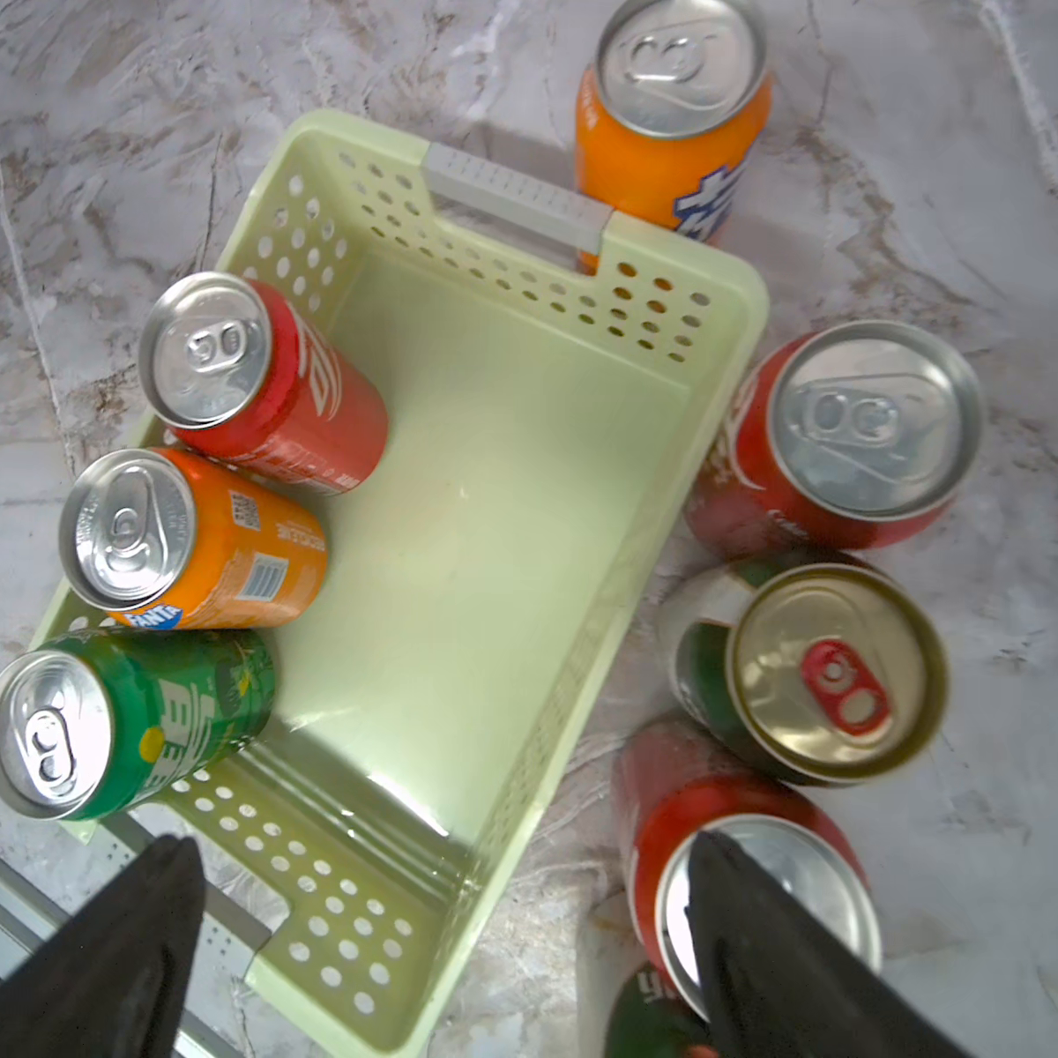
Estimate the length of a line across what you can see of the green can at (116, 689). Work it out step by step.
Real size ≈ 6.2 cm
Edge pixels: (88, 630), (163, 787)
Size in the image = √((163 - 88)² + (787 - 630)²) = 174 px
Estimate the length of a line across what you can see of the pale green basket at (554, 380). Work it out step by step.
Real size ≈ 29.0 cm
Edge pixels: (237, 857), (541, 182)
Size in the image = √((541 - 237)² + (857 - 182)²) = 740 px
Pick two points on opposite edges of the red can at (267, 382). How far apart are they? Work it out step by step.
Real size ≈ 6.0 cm
Edge pixels: (200, 452), (317, 332)
Size in the image = √((317 - 200)² + (452 - 332)²) = 168 px
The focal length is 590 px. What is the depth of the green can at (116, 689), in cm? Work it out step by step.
Depth = focal length × real size / size in the image = 590 × 6.2 / 174 = 21.0 cm
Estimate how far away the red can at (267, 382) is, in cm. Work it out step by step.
Depth = focal length × real size / size in the image = 590 × 6.0 / 168 = 21.1 cm
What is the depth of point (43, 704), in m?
0.208
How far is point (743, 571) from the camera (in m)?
0.182
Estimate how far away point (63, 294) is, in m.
0.376
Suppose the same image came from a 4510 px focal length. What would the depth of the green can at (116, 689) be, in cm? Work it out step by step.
Depth = focal length × real size / size in the image = 4510 × 6.2 / 174 = 160.7 cm
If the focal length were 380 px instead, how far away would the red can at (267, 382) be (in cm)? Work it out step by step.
Depth = focal length × real size / size in the image = 380 × 6.0 / 168 = 13.6 cm
